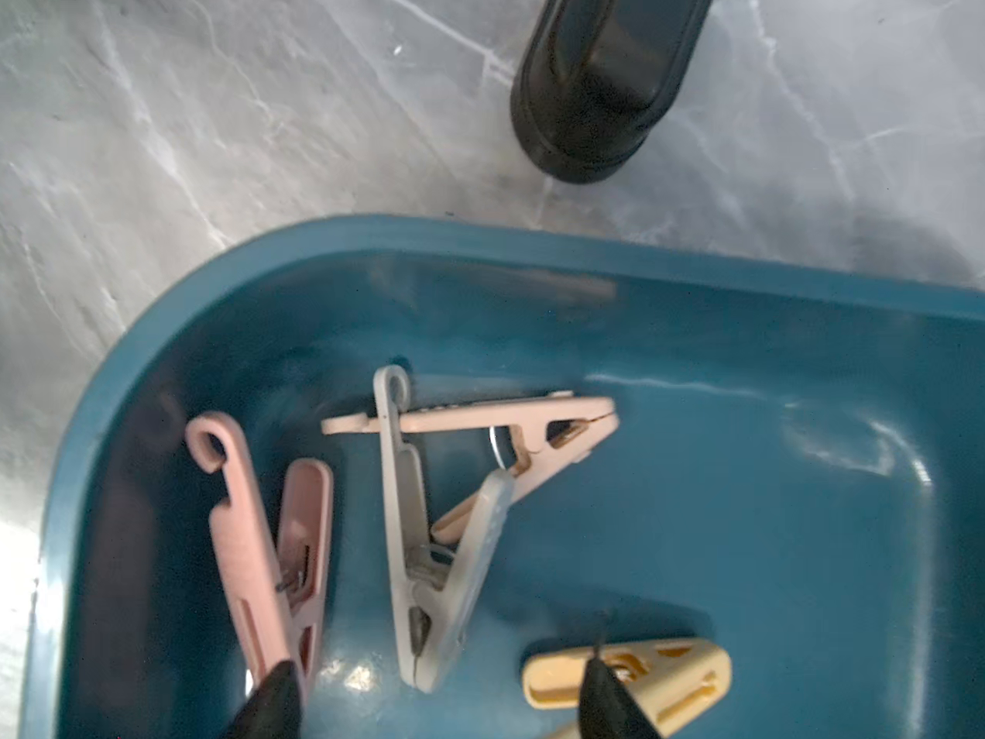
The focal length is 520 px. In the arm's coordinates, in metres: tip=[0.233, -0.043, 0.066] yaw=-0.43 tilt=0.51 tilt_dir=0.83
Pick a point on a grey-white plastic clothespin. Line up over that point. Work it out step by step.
Grey-white plastic clothespin: pixel (468, 571)
Spot straight below the gripper: (420, 611)
Error right in the image ~ 0.011 m
Error up in the image ~ 0.010 m
Image right, in the arm's axes = (cos(yaw), sin(yaw)) = (cos(-0.43), sin(-0.43)) = (0.909, -0.417)
Image up, in the arm's axes = (-sin(yaw), cos(yaw)) = (0.417, 0.909)
Move = error right * image right + error up * image up = 0.011 * (0.909, -0.417) + 0.010 * (0.417, 0.909) = (0.014, 0.005) m
New position = tip + move = (0.233, -0.043) + (0.014, 0.005) = (0.247, -0.038) m
Distance to move = sqrt(0.014**2 + 0.005**2) = 0.015 m
Already lined up (within 0.02 m)? 0.015 < 0.02, so yes
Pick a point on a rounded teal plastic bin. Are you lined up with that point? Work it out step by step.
Rounded teal plastic bin: pixel (518, 247)
Spot straight below the gripper: (420, 611)
Error right in the image ~ 0.010 m
Error up in the image ~ 0.073 m
Image right, in the arm's axes = (cos(yaw), sin(yaw)) = (cos(-0.43), sin(-0.43)) = (0.909, -0.417)
Image up, in the arm's axes = (-sin(yaw), cos(yaw)) = (0.417, 0.909)
Move = error right * image right + error up * image up = 0.010 * (0.909, -0.417) + 0.073 * (0.417, 0.909) = (0.040, 0.062) m
New position = tip + move = (0.233, -0.043) + (0.040, 0.062) = (0.273, 0.019) m
Distance to move = sqrt(0.040**2 + 0.062**2) = 0.074 m
Lined up (within 0.02 m)? 0.074 >= 0.02, so no
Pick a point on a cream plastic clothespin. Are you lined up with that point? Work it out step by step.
Cream plastic clothespin: pixel (518, 428)
Spot straight below the gripper: (420, 611)
Error right in the image ~ 0.027 m
Error up in the image ~ 0.042 m
Image right, in the arm's axes = (cos(yaw), sin(yaw)) = (cos(-0.43), sin(-0.43)) = (0.909, -0.417)
Image up, in the arm's axes = (-sin(yaw), cos(yaw)) = (0.417, 0.909)
Move = error right * image right + error up * image up = 0.027 * (0.909, -0.417) + 0.042 * (0.417, 0.909) = (0.042, 0.027) m
New position = tip + move = (0.233, -0.043) + (0.042, 0.027) = (0.275, -0.016) m
Distance to move = sqrt(0.042**2 + 0.027**2) = 0.050 m
Lined up (within 0.02 m)? 0.050 >= 0.02, so no
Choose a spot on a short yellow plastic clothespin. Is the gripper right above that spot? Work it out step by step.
Short yellow plastic clothespin: pixel (662, 687)
Spot straight below the gripper: (420, 611)
Error right in the image ~ 0.065 m
Error up in the image ~ -0.021 m
Image right, in the arm's axes = (cos(yaw), sin(yaw)) = (cos(-0.43), sin(-0.43)) = (0.909, -0.417)
Image up, in the arm's axes = (-sin(yaw), cos(yaw)) = (0.417, 0.909)
Move = error right * image right + error up * image up = 0.065 * (0.909, -0.417) + (-0.021) * (0.417, 0.909) = (0.050, -0.046) m
New position = tip + move = (0.233, -0.043) + (0.050, -0.046) = (0.283, -0.089) m
Distance to move = sqrt(0.050**2 + (-0.046)**2) = 0.068 m
Lined up (within 0.02 m)? 0.068 >= 0.02, so no
